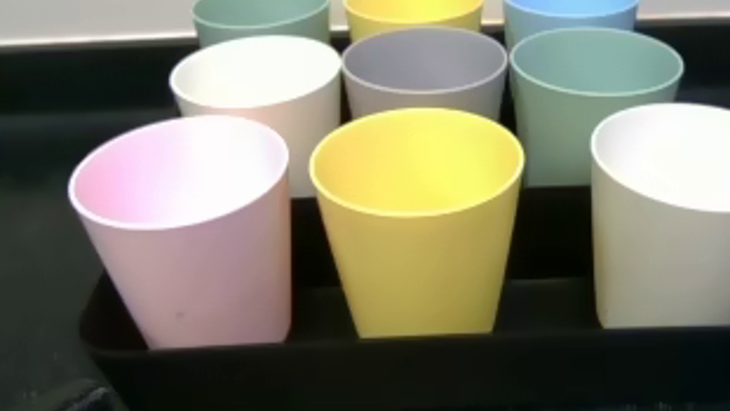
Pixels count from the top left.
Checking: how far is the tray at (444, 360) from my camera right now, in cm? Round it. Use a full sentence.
The tray at (444, 360) has a depth from the camera of 27 centimeters.
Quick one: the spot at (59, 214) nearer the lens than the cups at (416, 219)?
No.
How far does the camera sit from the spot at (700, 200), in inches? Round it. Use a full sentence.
The range from the camera to the spot at (700, 200) is 11 inches.
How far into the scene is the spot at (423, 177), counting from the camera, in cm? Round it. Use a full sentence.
Seen from the camera, the spot at (423, 177) lies at a depth of 30 centimeters.
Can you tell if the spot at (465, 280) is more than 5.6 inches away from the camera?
Yes.
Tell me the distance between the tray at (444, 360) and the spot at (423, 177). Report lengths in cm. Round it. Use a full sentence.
Going straight from the tray at (444, 360) to the spot at (423, 177) covers 7 centimeters.
